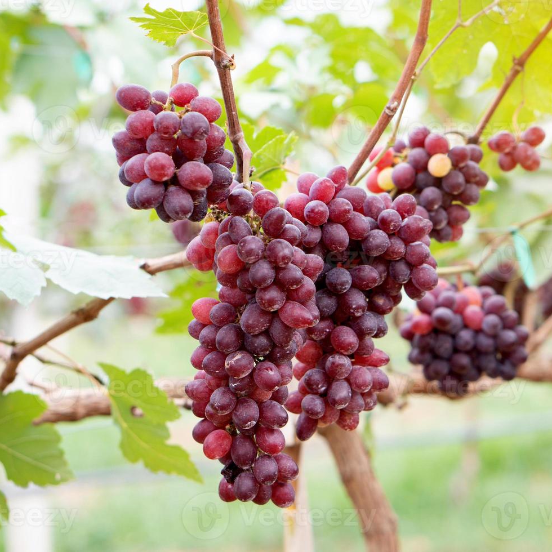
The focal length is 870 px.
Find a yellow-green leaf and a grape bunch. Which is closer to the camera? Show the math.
Yellow-green leaf: at (146, 422), depth ≈ 68.7 cm
Grape bunch: at (250, 342), depth ≈ 51.2 cm
Comparison: 51.2 < 68.7
Answer: grape bunch
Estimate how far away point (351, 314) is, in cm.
54.2
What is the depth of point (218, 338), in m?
0.511
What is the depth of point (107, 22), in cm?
98.5
